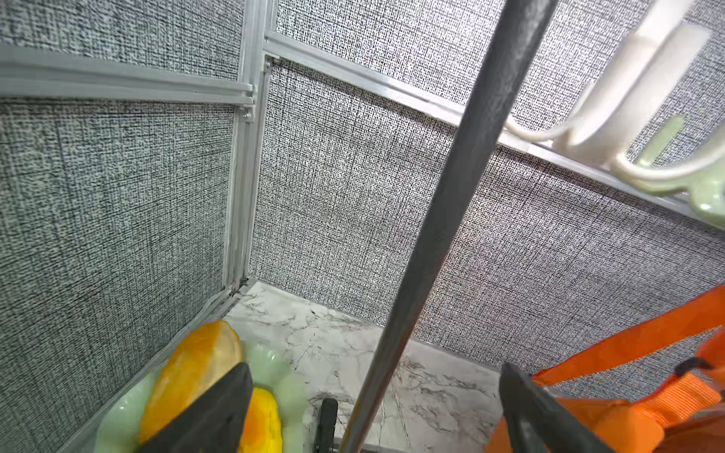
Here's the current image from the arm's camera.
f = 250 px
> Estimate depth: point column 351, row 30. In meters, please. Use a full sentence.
The estimated depth of point column 351, row 30 from the camera is 0.417 m.
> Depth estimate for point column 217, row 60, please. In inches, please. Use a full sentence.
The distance from the camera to point column 217, row 60 is 15.1 in.
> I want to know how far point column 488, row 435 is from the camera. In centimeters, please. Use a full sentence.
From where the picture was taken, point column 488, row 435 is about 46.9 cm away.
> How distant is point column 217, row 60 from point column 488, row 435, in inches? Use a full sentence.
The actual distance between point column 488, row 435 and point column 217, row 60 is close to 29.7 in.
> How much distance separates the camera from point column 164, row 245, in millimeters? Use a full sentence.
Point column 164, row 245 has a depth from the camera of 395 mm.
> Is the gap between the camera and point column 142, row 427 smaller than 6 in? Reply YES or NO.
NO
